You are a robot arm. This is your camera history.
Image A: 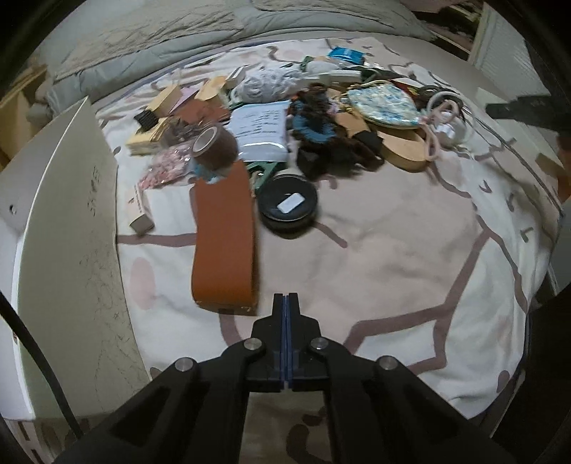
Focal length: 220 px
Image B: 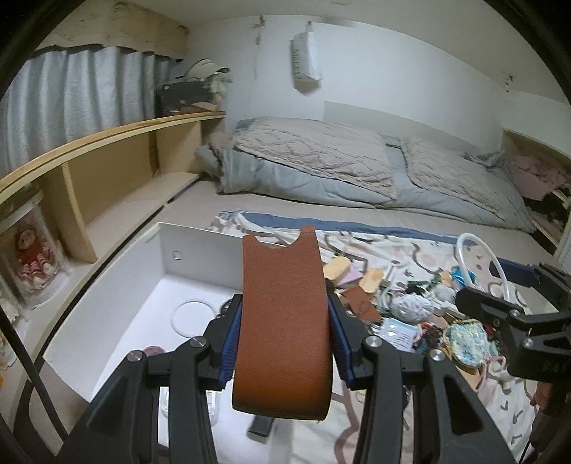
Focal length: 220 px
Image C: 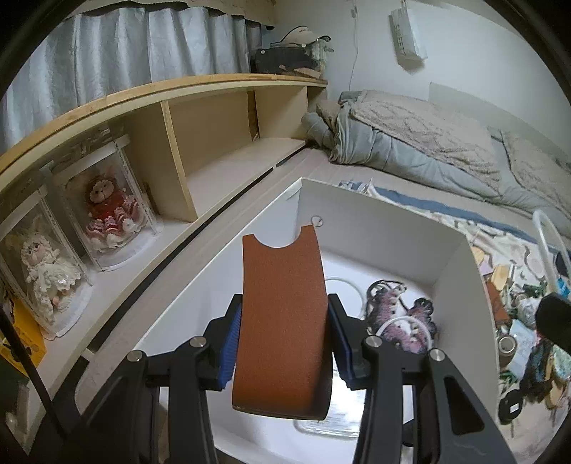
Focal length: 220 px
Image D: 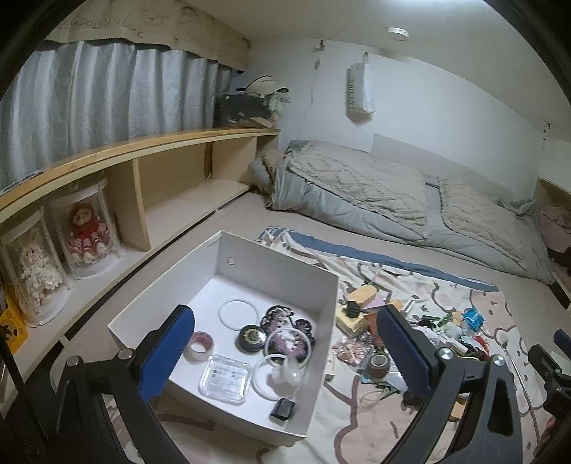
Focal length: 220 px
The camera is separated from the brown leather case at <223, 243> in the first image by 144 mm.
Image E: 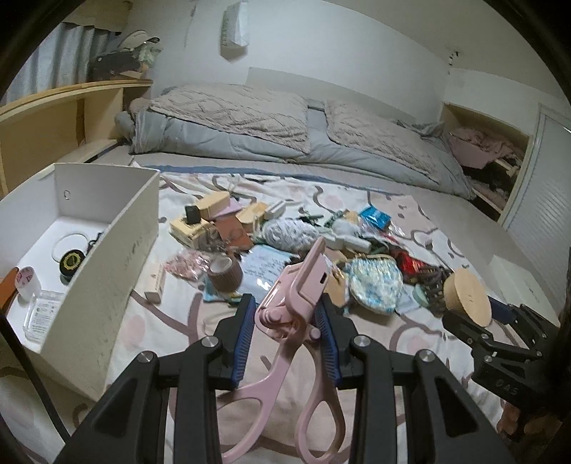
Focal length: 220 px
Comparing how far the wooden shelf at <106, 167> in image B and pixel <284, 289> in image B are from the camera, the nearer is pixel <284, 289> in image B.
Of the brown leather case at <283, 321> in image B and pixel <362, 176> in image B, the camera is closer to the brown leather case at <283, 321> in image B.
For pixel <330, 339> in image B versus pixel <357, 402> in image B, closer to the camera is pixel <330, 339> in image B.
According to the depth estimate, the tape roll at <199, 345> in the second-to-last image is 322 mm from the camera.
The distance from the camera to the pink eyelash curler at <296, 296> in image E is 91 mm.
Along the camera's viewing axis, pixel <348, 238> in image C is 323 mm out.
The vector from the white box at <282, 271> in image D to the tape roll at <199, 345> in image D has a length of 213 mm.
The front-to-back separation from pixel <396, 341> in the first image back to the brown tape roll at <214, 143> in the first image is 38 mm.
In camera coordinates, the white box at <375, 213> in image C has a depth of 281 mm.
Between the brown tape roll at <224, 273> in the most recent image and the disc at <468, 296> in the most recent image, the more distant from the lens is the brown tape roll.
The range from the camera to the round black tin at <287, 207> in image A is 161 mm.
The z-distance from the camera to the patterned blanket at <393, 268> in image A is 150 mm.
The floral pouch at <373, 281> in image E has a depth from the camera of 302 mm.
